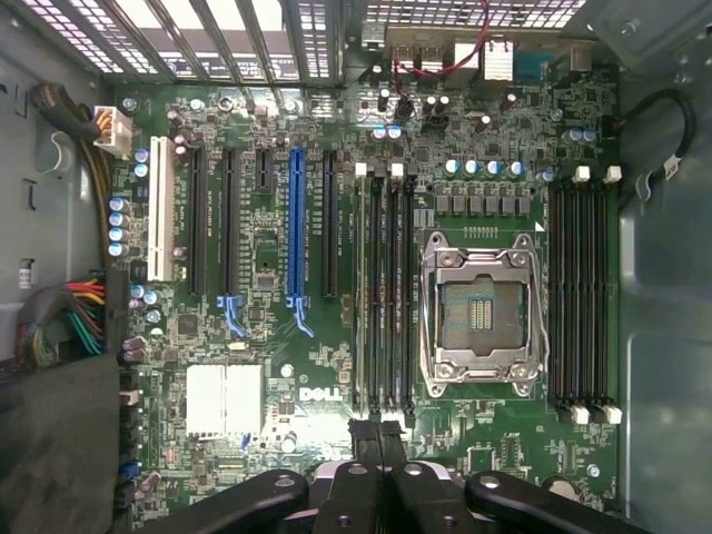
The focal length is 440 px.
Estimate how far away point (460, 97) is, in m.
0.282
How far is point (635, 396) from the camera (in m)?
0.269
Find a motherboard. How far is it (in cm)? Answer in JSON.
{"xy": [376, 253], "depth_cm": 27.6}
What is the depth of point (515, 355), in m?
0.274
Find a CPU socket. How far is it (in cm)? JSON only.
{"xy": [483, 334], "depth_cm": 27.6}
